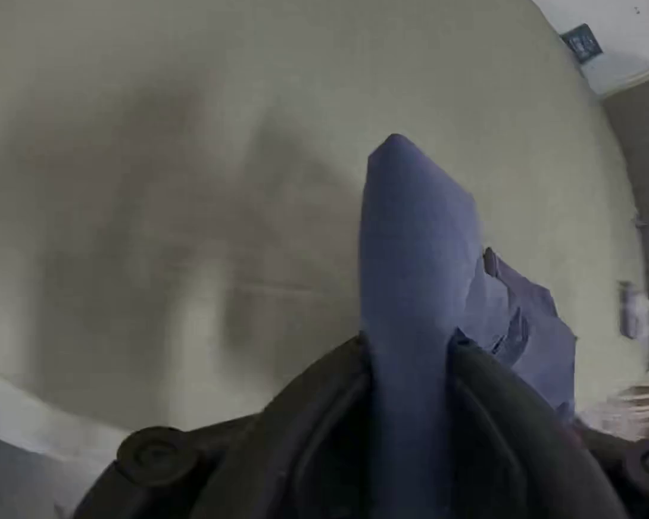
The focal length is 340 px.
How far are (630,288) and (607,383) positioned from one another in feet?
1.15

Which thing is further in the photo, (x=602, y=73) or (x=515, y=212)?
(x=602, y=73)

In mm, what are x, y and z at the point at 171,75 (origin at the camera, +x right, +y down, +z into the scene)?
(-105, -107, 183)

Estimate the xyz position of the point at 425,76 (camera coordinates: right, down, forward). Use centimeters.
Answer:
(10.5, -20.1, 32.2)

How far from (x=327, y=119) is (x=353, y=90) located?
0.05 metres

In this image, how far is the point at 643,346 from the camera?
667mm

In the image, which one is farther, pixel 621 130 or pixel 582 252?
pixel 621 130

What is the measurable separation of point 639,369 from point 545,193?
70.7 cm

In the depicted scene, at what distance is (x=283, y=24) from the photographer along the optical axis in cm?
22.8

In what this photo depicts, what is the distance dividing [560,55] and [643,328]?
919mm

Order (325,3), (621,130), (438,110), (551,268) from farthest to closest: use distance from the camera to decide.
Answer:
(621,130), (551,268), (438,110), (325,3)

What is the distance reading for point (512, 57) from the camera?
48.1cm

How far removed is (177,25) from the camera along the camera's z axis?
0.18 metres

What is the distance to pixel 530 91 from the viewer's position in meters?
0.49

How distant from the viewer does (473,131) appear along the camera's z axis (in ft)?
1.18

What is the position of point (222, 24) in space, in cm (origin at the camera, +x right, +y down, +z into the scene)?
(-8.5, -16.1, 20.2)

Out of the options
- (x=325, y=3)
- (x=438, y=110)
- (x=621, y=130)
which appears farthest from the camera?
(x=621, y=130)

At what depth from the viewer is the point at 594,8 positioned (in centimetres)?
66.3

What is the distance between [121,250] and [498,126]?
1.501 feet

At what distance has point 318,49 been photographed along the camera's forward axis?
0.805 feet

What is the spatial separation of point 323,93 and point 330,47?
0.05m

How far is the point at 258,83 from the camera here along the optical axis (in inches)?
8.47
